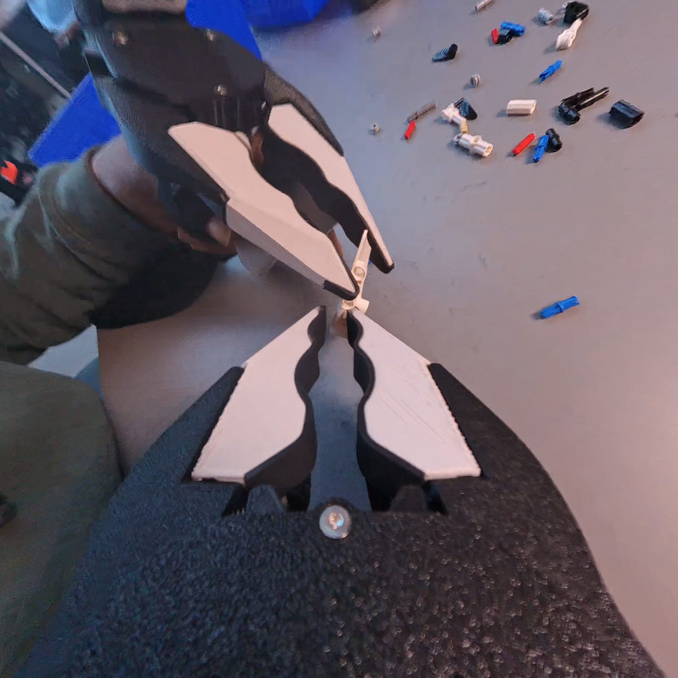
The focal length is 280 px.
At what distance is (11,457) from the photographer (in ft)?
0.582

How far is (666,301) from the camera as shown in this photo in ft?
0.419

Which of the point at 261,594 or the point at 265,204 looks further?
the point at 265,204

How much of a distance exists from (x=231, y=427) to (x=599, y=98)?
274 millimetres

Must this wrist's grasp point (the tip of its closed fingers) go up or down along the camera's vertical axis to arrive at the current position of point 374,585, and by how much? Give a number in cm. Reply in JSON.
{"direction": "down", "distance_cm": 5.3}

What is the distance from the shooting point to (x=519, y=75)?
8.37 inches

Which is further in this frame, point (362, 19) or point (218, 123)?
point (362, 19)

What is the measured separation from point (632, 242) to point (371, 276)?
13.7cm

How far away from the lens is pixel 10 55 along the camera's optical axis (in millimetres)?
3405

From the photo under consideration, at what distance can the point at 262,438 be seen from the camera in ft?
0.234

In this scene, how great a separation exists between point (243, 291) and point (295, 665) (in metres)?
0.244

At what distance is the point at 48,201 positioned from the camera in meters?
0.206

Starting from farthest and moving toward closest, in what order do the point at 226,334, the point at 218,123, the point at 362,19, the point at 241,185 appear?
1. the point at 362,19
2. the point at 226,334
3. the point at 218,123
4. the point at 241,185

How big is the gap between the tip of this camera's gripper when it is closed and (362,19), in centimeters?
42.8

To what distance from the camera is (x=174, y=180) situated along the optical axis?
11.8 cm

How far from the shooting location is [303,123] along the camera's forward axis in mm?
149

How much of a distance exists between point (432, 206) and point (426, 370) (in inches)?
6.09

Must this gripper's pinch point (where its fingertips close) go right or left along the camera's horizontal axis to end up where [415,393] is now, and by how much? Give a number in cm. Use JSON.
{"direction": "right", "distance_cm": 2.3}

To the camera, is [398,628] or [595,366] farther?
[595,366]

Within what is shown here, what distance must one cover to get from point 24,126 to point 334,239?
5.918m

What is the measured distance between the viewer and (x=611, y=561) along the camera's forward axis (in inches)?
4.18

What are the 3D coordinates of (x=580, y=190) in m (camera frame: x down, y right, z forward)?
(-0.085, 0.137, 0.162)

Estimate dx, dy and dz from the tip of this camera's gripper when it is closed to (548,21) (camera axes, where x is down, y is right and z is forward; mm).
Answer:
(-229, 160, 65)

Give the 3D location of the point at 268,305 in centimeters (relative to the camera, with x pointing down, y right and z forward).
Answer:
(-2.8, -5.8, 23.2)

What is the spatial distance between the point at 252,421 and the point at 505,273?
15.8 cm

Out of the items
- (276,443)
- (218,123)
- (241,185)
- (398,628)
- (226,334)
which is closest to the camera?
(398,628)

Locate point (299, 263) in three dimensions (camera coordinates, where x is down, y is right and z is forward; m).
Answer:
(-0.033, -0.017, 0.124)
